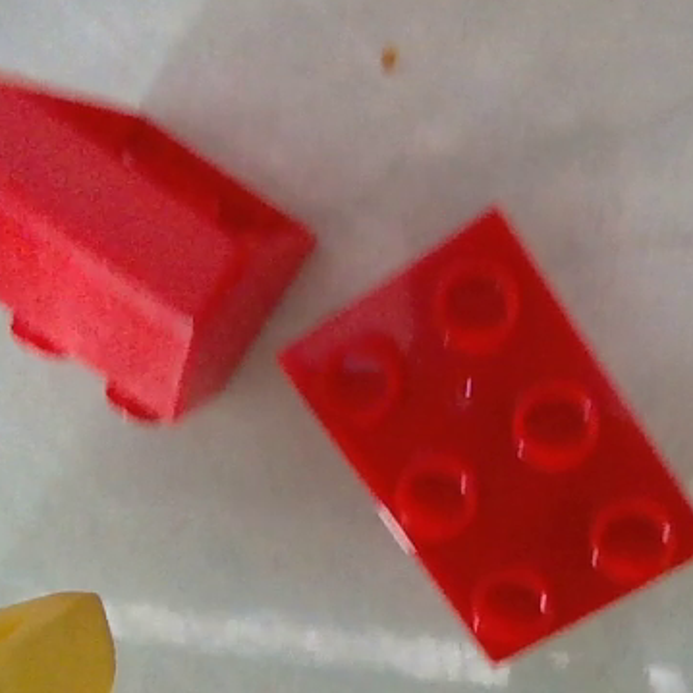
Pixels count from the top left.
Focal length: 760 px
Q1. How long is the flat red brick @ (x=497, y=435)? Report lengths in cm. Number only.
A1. 4.5

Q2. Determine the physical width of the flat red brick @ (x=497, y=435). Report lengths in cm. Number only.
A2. 2.9

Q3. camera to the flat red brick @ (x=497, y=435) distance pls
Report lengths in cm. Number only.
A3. 8.5

